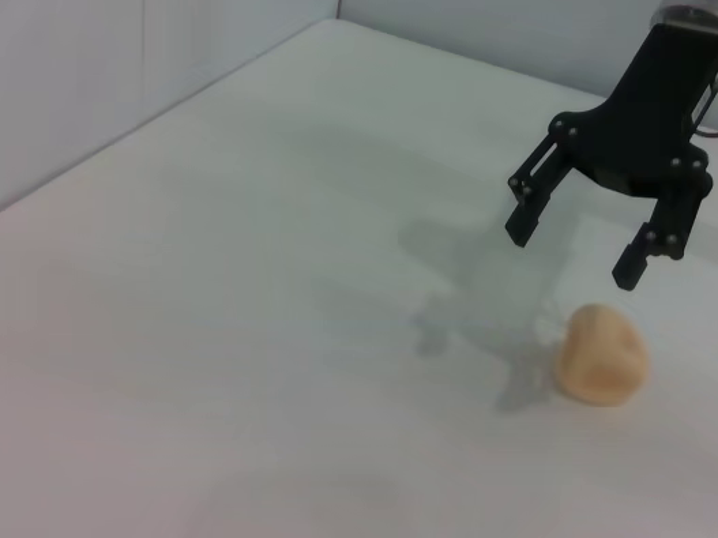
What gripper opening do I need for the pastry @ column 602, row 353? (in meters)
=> Approx. 0.053 m
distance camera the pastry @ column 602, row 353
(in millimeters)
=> Approx. 495 mm
